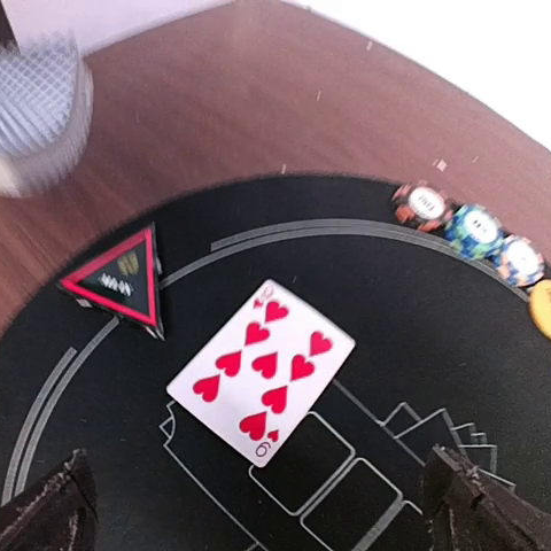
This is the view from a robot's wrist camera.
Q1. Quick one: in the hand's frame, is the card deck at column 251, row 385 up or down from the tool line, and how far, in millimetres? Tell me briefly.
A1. Go 42 millimetres down.

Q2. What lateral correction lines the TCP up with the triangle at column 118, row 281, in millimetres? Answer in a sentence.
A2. The off-center distance of the triangle at column 118, row 281 from the gripper centerline is 77 millimetres left.

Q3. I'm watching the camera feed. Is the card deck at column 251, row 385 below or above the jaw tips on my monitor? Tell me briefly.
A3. In the camera image, the card deck at column 251, row 385 is above the jaw tips.

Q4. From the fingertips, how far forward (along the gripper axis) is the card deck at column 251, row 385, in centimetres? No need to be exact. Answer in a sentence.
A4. The forward offset of the card deck at column 251, row 385 from the gripper's fingertips along the gripper's pointing direction is 9 centimetres.

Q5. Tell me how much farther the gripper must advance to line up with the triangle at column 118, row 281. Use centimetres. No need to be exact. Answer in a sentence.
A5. Depth-wise, along the approach, the triangle at column 118, row 281 lies in front of the fingers by 12 centimetres.

